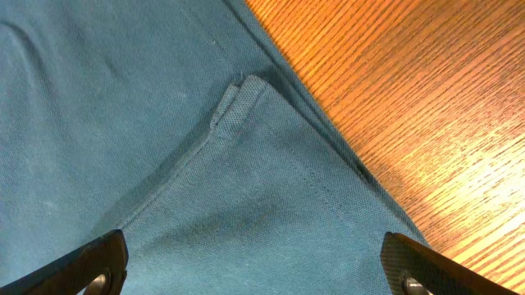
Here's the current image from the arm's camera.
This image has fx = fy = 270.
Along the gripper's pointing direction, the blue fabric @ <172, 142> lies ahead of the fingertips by 0.08 m.
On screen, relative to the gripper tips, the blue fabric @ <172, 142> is higher.
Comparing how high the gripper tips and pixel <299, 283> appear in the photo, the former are higher.
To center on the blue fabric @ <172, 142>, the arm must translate left.
